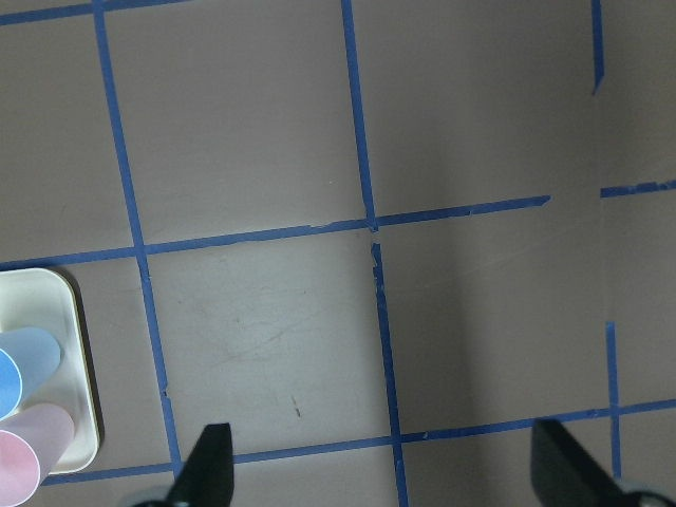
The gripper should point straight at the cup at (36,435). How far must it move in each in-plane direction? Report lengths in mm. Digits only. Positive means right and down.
(-306, +149)
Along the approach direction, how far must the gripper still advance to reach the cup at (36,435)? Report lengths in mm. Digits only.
289
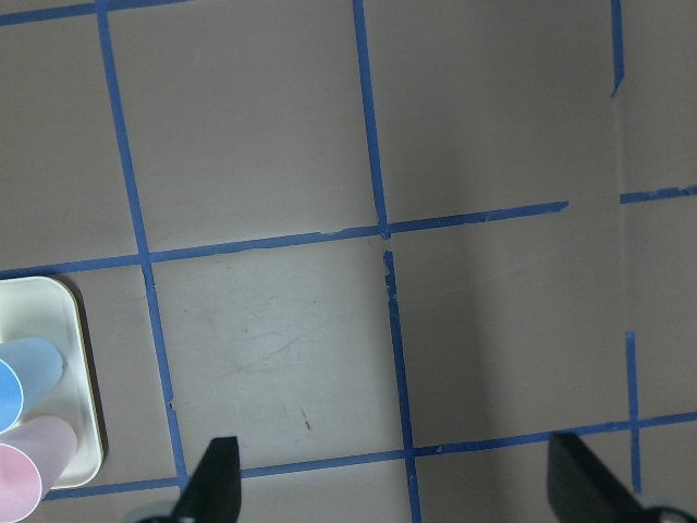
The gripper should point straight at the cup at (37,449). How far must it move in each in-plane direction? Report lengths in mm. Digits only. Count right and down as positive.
(-305, +148)
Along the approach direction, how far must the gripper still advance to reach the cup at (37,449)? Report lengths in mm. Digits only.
288
